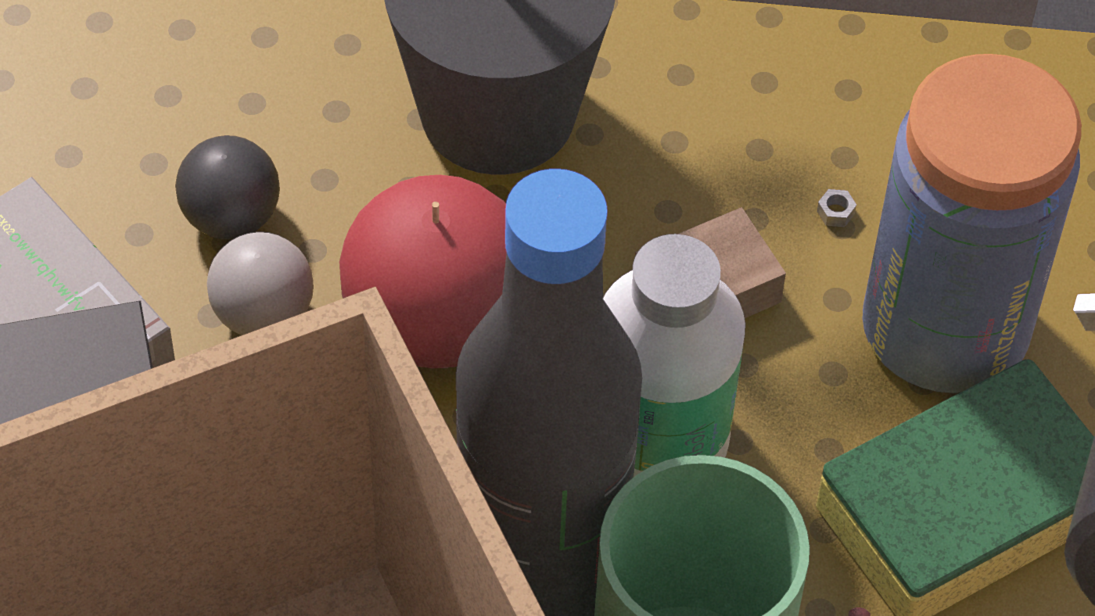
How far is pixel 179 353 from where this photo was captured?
113.4cm

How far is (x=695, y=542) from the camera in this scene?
1.03 meters

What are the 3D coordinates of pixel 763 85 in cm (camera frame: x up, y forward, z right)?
(9.0, 121.0, 8.7)

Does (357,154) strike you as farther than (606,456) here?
Yes

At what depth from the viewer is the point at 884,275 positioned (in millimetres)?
1096

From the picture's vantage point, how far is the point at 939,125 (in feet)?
3.39

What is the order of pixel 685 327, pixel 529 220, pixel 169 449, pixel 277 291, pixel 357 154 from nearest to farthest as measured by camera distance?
pixel 529 220 < pixel 169 449 < pixel 685 327 < pixel 277 291 < pixel 357 154

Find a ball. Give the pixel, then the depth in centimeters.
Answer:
(227, 187), 113.2 centimeters

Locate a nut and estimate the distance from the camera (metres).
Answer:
[837, 199], 1.176 metres

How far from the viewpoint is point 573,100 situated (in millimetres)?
1154

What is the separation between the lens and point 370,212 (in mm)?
1102

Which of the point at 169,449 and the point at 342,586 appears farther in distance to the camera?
the point at 342,586

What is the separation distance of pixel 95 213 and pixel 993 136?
357 mm

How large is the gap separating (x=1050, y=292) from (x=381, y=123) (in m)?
0.27

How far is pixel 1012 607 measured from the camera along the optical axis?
108.3cm

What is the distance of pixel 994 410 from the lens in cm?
109.4

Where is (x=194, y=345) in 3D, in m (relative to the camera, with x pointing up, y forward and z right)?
(-0.014, 1.136, -0.133)

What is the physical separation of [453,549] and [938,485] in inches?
8.53

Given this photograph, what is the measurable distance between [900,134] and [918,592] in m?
0.16
